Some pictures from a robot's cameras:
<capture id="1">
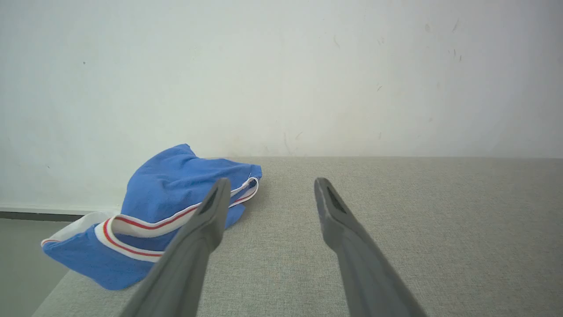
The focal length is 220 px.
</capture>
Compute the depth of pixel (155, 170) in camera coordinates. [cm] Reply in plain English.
Roughly 32.3cm.

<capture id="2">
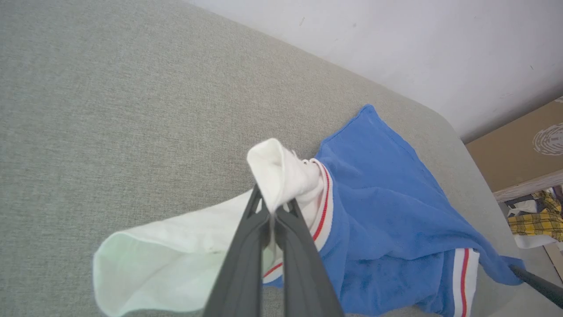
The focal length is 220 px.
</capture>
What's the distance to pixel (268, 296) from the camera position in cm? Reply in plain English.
Estimated at 18.1cm.

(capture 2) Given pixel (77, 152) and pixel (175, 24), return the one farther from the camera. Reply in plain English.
Pixel (175, 24), it's more distant.

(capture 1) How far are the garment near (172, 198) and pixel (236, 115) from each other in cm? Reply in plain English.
roughly 37.1cm

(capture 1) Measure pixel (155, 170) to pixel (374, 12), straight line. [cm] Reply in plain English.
~53.9cm

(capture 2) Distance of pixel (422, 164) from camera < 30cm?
no

